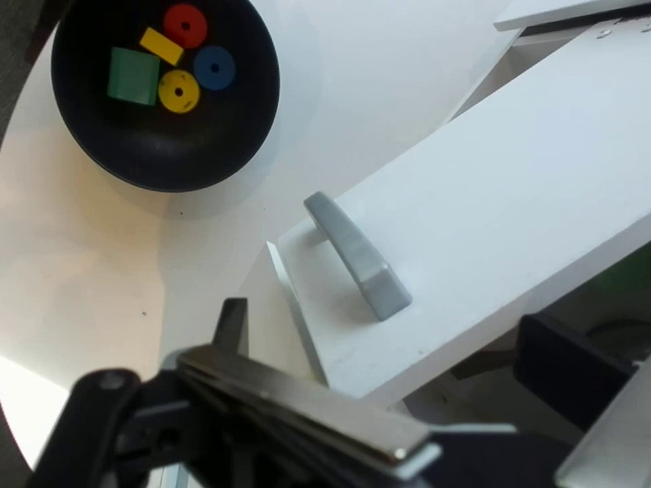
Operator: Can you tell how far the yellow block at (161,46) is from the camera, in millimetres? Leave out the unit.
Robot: 392
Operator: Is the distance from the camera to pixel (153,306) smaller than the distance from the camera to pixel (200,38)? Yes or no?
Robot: no
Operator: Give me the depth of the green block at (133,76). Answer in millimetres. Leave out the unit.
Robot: 393
